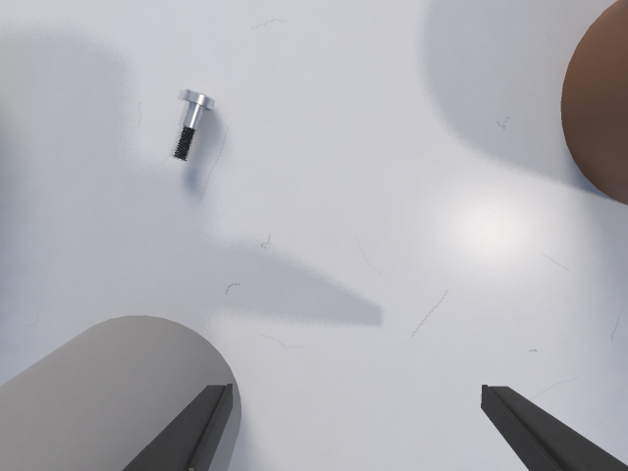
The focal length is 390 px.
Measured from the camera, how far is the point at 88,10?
0.409 feet

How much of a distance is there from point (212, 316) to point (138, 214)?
0.142ft

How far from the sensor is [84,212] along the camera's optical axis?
13.3 centimetres

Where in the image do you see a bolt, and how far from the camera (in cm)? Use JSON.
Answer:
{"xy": [191, 121], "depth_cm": 12.2}

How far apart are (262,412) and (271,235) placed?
66 millimetres

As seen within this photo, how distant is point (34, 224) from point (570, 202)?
0.601ft

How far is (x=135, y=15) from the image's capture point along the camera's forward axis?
125 millimetres

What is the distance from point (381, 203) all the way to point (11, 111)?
0.126m

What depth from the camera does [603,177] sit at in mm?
124

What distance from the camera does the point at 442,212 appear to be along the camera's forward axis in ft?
0.439

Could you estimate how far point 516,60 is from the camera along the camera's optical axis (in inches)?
5.01

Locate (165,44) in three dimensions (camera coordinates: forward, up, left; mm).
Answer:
(126, 62, 48)

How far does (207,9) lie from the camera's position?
12.5 centimetres

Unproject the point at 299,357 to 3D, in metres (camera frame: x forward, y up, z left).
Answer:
(0.141, -0.044, 0.005)

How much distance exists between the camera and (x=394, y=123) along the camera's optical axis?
5.11 inches
